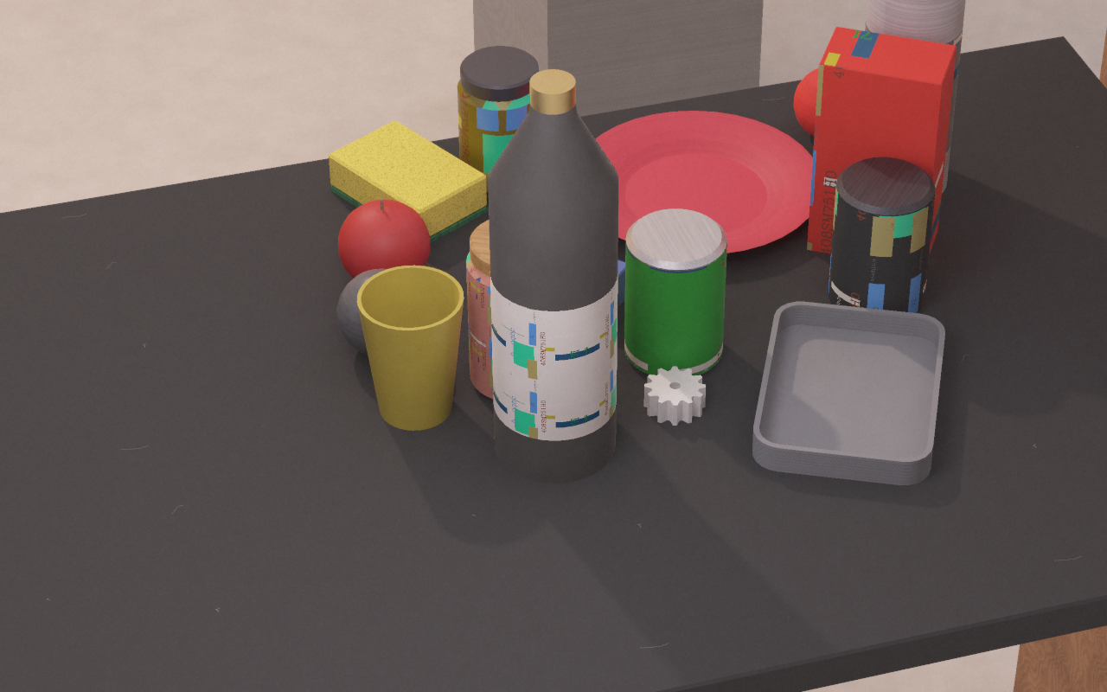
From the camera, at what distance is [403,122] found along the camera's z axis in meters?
3.837

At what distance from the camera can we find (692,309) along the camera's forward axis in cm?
199.0

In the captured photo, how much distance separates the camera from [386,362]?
6.392 feet

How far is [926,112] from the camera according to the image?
2049 mm

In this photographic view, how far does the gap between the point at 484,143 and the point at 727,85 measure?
1420mm

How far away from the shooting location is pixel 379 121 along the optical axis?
383.9 centimetres

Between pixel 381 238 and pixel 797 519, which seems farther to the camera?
pixel 381 238

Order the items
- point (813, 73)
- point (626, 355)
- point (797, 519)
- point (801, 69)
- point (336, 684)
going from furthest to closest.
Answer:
point (801, 69) > point (813, 73) > point (626, 355) > point (797, 519) > point (336, 684)

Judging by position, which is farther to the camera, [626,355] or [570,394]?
[626,355]

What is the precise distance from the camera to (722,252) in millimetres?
1982

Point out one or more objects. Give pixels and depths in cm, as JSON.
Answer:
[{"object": "cup", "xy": [412, 342], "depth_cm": 192.8}, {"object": "box", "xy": [878, 114], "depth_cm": 206.3}]

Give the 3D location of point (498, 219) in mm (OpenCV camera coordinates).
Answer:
(-37, -85, 1825)

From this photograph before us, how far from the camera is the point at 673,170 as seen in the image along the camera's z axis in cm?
224.1

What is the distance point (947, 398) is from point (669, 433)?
0.210 meters

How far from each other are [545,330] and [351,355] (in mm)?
250

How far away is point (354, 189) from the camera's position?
2.200 m

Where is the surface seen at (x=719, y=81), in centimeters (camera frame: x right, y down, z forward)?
(21.7, -34.4, 356.0)

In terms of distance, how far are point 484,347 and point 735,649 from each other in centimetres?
31.3
